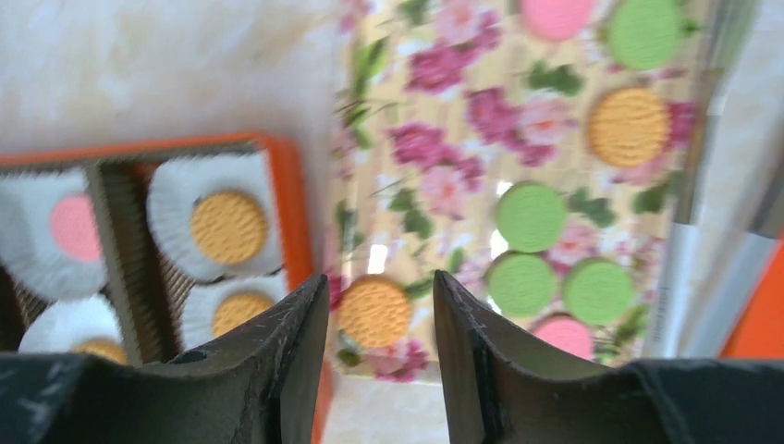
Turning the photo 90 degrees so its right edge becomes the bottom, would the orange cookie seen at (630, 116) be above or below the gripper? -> below
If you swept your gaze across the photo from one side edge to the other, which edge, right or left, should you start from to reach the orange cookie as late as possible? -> left
